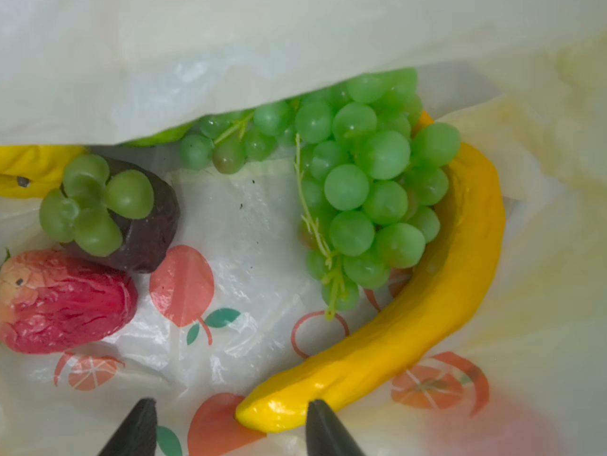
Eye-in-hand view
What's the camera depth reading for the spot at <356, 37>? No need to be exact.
8cm
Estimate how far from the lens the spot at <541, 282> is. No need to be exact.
16cm
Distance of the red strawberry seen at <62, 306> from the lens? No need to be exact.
13cm
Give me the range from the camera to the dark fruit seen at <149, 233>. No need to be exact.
14cm
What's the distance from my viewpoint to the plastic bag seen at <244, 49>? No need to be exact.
8cm
